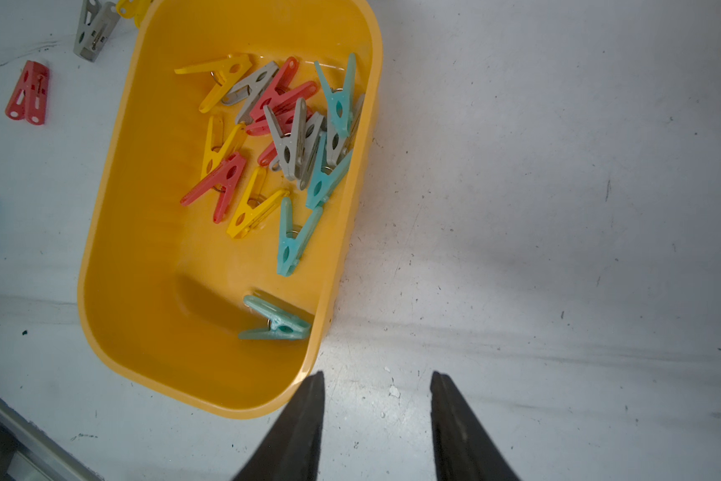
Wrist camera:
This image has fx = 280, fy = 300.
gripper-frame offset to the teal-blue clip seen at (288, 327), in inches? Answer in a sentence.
Move 2.8 in to the left, 2.7 in down and 3.8 in forward.
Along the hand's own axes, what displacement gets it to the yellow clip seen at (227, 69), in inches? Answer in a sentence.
Shift 4.8 in to the left, 3.8 in up and 7.5 in forward.
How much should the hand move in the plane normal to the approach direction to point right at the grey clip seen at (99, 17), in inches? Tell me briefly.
Move 10.7 in to the left and 5.5 in up.
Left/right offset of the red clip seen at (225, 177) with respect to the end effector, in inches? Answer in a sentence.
For the fingers to line up with the red clip seen at (225, 177), the hand should shift 4.9 in to the left.
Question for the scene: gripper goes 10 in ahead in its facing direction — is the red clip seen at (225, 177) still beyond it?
no
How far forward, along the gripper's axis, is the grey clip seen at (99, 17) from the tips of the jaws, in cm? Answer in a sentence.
The gripper's remaining advance to be level with the grey clip seen at (99, 17) is 26.0 cm.
